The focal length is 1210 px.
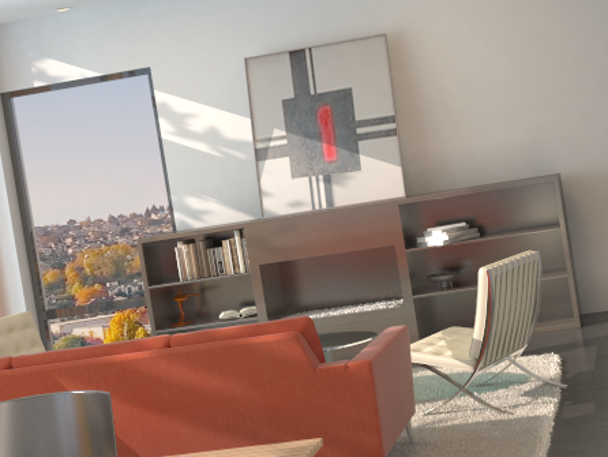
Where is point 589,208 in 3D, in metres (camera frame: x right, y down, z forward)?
(2.30, -0.16, 9.60)

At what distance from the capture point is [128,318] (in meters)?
10.7

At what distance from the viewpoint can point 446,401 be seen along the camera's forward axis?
6582 mm

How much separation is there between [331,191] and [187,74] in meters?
1.68

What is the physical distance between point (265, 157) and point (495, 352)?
3.81 m

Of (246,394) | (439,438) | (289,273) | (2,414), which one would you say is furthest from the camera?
(289,273)

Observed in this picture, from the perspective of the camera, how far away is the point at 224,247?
9698 millimetres

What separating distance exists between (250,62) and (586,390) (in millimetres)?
4474

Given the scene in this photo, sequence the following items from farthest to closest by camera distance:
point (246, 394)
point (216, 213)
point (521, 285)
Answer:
1. point (216, 213)
2. point (521, 285)
3. point (246, 394)

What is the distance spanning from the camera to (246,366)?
17.4ft

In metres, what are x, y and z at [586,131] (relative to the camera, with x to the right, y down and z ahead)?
(2.27, -0.78, 9.55)

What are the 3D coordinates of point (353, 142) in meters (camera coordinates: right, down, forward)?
(0.40, -0.69, 9.74)

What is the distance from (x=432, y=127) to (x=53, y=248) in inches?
139

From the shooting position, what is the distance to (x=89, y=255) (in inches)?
424

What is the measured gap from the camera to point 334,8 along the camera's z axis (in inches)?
393

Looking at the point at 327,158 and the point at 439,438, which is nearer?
the point at 439,438

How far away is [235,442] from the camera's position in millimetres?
5410

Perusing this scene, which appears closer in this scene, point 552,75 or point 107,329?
point 552,75

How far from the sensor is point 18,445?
3.46m

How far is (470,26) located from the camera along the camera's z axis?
9714 mm

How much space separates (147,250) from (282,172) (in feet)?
4.12

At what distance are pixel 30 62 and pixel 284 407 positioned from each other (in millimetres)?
6225

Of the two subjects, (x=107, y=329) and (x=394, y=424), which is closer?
(x=394, y=424)
